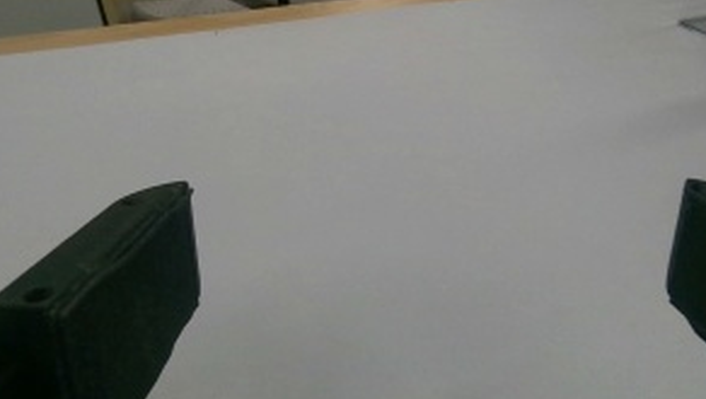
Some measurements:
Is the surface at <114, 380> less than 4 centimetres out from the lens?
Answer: No.
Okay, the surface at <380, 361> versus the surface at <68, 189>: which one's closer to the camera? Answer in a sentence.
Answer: The surface at <380, 361> is closest.
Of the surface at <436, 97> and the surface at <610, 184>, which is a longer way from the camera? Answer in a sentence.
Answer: The surface at <436, 97> is deeper.
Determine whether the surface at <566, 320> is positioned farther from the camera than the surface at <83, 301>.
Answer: Yes.
